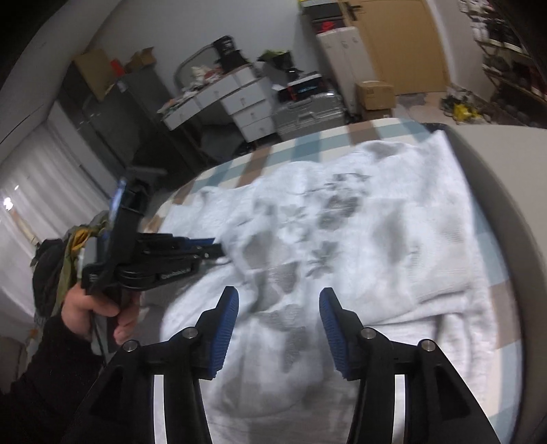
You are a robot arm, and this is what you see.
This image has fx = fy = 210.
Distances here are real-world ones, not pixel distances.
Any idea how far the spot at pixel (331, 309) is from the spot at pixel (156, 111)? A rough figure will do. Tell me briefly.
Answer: Close to 2.10 metres.
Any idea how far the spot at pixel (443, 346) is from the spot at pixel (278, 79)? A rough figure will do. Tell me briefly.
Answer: Close to 1.86 metres.
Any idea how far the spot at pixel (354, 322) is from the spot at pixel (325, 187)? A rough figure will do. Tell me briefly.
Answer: Close to 0.20 metres.
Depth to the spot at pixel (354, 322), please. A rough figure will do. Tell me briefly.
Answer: The spot at pixel (354, 322) sits about 0.09 metres away.
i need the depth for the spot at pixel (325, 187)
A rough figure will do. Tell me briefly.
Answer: About 0.26 metres from the camera.
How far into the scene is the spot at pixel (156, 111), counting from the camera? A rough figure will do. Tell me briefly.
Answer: 1.42 metres, roughly.
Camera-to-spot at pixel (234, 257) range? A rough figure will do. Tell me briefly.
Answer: Roughly 0.23 metres from the viewpoint.
